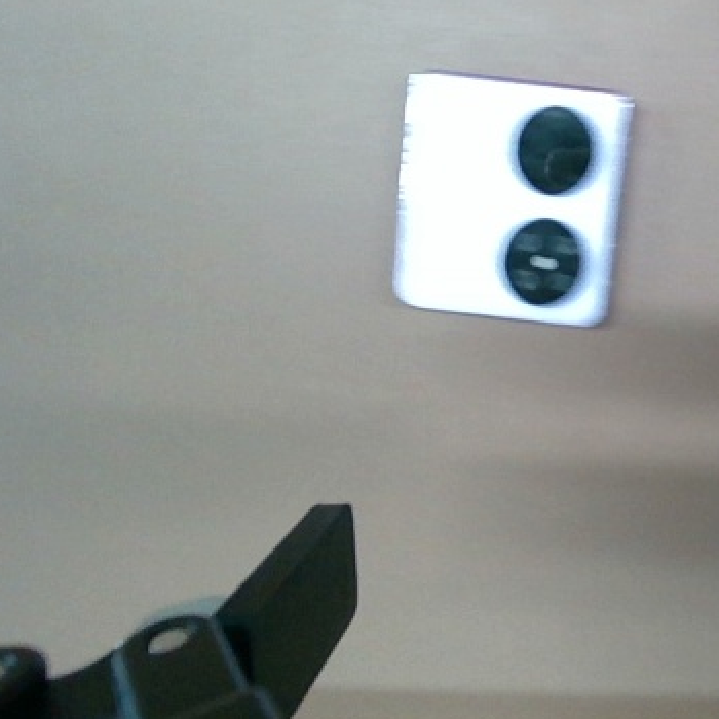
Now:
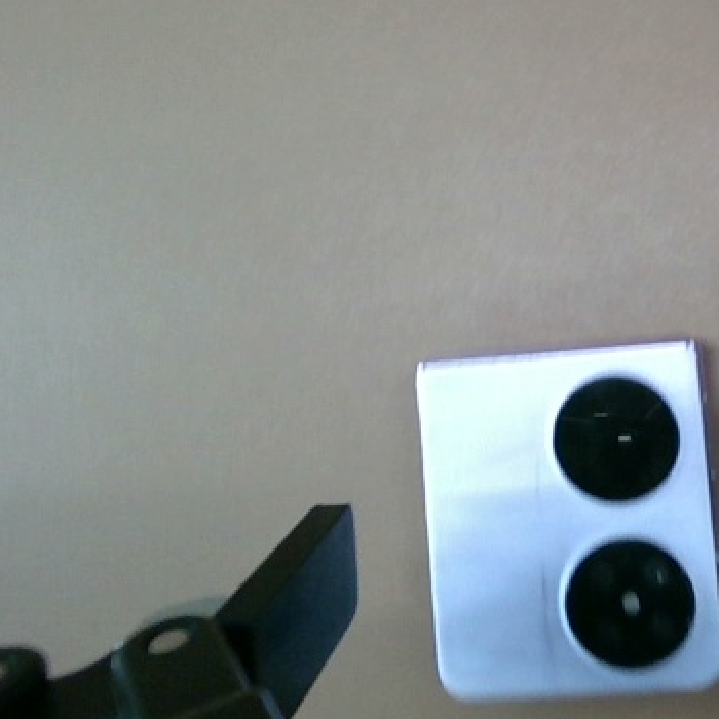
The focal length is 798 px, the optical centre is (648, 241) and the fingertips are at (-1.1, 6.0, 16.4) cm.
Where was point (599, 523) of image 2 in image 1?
[533, 205]
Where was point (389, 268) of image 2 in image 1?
out of view
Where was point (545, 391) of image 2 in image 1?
[510, 108]
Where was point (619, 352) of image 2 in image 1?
[572, 93]
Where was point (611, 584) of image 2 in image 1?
[531, 247]
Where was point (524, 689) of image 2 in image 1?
[457, 305]
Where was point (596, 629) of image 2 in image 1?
[516, 275]
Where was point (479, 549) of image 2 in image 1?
[441, 206]
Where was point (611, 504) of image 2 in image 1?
[543, 194]
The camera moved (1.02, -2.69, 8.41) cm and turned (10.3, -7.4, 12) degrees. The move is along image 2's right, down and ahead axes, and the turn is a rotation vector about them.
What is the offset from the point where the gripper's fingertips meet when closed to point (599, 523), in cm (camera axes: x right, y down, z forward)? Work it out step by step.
Match in image 1: (533, 205)
Lens distortion: small
Without the rotation = (533, 205) rotated by (-10.3, 7.4, -12) degrees = (646, 362)
Disparity in y = 362 − 523 = -161 px
Pixels from centre = 362 − 241 = 121 px
Depth = (focal length × move down − pixels from centre × move ahead) / disparity = (798 × (-2.69) − 121 × 8.41) / (-161) = (-2146.62 − 1017.61) / (-161) = -3164.23 / (-161) = 19.7 cm
Right of the camera = (x − centre x) × depth / focal length = (599 − 648) × 19.7 / 798 = -1.2 cm
Down from the camera = (y − centre y) × depth / focal length = (523 − 241) × 19.7 / 798 = 7.0 cm
From the fingertips = (right, down, depth) − fingertips = (-1.2, 7.0, 19.7) − (-1.1, 6.0, 16.4) = (-0.1, 1.0, 3.3) cm
Between the fingers? no
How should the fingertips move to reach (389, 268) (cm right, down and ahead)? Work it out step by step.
Match in image 1: out of view, so can't triangulate
Depth by eye ≈ 22.7 cm
Right of the camera = (x − centre x) × depth / focal length = (389 − 648) × 22.7 / 798 = -7.4 cm
Down from the camera = (y − centre y) × depth / focal length = (268 − 241) × 22.7 / 798 = 0.8 cm
From the fingertips = (right, down, depth) − fingertips = (-7.4, 0.8, 22.7) − (-1.1, 6.0, 16.4) = (-6.3, -5.2, 6.3) cm
Between the fingers? no
